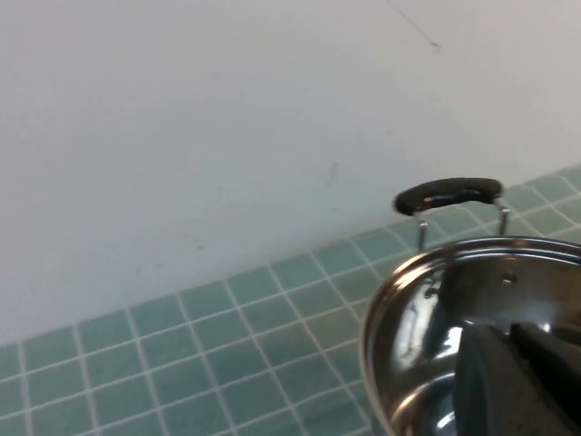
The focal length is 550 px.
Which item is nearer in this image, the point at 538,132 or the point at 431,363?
the point at 431,363

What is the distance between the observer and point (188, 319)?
0.548 m

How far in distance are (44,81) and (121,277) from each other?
203mm

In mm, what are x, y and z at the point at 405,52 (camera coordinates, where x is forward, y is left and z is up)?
(522, -112, 164)

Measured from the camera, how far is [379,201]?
619 millimetres

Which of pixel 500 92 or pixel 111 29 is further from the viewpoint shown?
pixel 500 92

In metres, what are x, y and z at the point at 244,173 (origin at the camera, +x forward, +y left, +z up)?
(0.523, 0.041, 0.050)

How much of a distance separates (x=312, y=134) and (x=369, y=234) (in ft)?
0.557

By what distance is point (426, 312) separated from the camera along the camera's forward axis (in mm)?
409

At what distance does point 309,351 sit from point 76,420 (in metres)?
0.206

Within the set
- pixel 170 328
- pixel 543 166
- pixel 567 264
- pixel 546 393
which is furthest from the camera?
pixel 543 166

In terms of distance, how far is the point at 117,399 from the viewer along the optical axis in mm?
474

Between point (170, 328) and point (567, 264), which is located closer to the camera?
point (567, 264)

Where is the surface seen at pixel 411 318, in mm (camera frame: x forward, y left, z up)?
(403, -91, -68)

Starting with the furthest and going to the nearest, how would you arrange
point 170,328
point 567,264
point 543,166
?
point 543,166
point 170,328
point 567,264

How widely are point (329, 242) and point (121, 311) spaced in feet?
0.774

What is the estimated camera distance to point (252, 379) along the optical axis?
0.487m

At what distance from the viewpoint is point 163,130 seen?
1.526 ft

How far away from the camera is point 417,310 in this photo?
1.326 feet

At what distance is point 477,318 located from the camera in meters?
0.422

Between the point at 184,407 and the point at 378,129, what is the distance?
0.324m

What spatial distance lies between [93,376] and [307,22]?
0.363 metres

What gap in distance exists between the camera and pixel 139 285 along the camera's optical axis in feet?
1.799
